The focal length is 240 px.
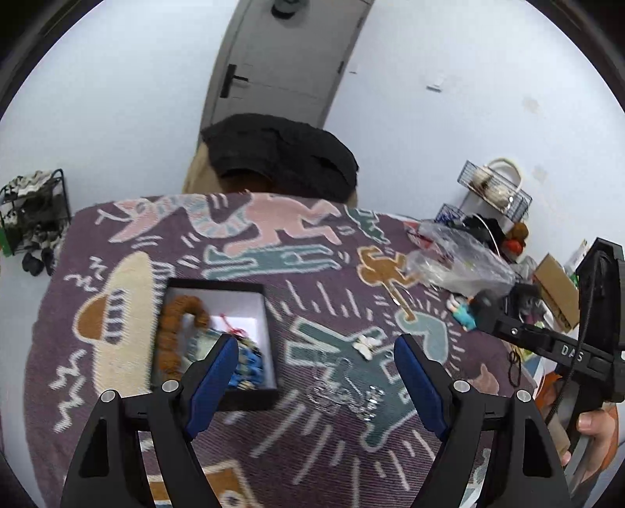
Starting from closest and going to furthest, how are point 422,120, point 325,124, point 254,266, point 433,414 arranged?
point 433,414 < point 254,266 < point 422,120 < point 325,124

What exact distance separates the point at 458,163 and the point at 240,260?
972 millimetres

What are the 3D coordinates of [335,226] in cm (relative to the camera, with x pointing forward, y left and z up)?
(50.8, -4.5, 9.6)

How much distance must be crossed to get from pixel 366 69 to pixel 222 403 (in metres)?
1.764

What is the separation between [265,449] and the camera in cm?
16.8

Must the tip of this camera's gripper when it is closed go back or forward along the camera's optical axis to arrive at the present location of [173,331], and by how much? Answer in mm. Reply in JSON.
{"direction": "forward", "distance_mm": 42}

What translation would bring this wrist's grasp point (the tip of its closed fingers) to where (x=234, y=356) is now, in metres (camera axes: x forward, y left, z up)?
(-0.021, 0.039, -0.007)

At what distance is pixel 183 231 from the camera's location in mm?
351

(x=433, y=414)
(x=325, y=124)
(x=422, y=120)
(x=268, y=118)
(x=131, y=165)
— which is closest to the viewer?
(x=433, y=414)

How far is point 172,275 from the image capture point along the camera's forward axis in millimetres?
279

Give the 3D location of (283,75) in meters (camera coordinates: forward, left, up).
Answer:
(1.179, 0.204, 1.291)

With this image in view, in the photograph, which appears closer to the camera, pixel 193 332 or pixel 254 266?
pixel 193 332

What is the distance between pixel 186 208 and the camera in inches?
14.77

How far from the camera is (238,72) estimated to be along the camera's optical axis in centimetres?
104.7

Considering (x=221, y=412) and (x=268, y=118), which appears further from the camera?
(x=268, y=118)

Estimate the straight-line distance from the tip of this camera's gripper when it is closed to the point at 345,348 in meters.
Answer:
0.170

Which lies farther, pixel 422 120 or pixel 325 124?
pixel 325 124

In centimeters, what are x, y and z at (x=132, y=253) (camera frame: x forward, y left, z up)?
(27.8, 26.6, 2.6)

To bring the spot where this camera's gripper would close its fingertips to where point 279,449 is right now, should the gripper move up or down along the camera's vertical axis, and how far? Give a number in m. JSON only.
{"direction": "down", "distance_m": 0.125}

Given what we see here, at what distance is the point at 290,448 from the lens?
175mm

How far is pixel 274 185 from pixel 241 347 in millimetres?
531

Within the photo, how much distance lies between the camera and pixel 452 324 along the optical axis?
15.33 inches

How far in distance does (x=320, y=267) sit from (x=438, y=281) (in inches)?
8.97

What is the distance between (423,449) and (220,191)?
649 millimetres

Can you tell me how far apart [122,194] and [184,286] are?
1.647 m

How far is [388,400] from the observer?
0.242 meters

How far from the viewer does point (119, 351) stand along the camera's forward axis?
0.179 m
